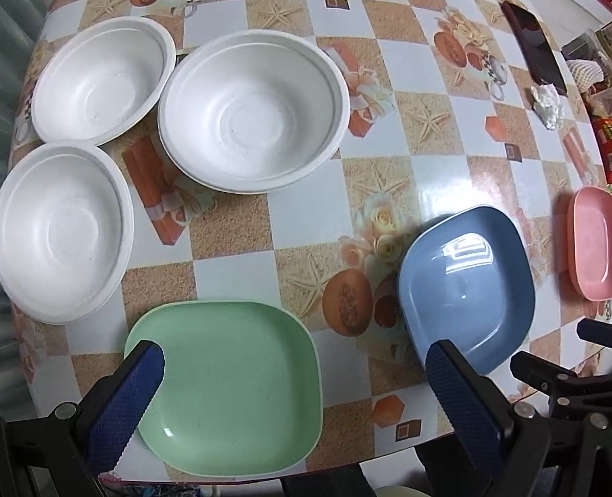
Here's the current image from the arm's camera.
Input: quick check: the blue plate at pixel (465, 283) or the green plate at pixel (225, 380) closer to cam?
A) the blue plate
B) the green plate
Output: B)
Input: Compute the depth of the spot at pixel (296, 281) in camera coordinates.
A) 9.4 inches
B) 20.1 inches
Output: A)
Input: does the tablecloth at pixel (404, 58) sit further than 5 inches away from the lens
A) No
B) Yes
Output: B)
Input: Depth of the spot at pixel (331, 128) from the viewer?
A) 12.7 inches
B) 8.0 inches
Output: B)
Input: Do you think the spot at pixel (194, 423) or the spot at pixel (493, 199) is closer to the camera?
A) the spot at pixel (493, 199)
B) the spot at pixel (194, 423)
Output: B)
Input: what is distance of the spot at pixel (522, 34) to the camera
A) 11.7 inches
B) 25.6 inches
Output: A)
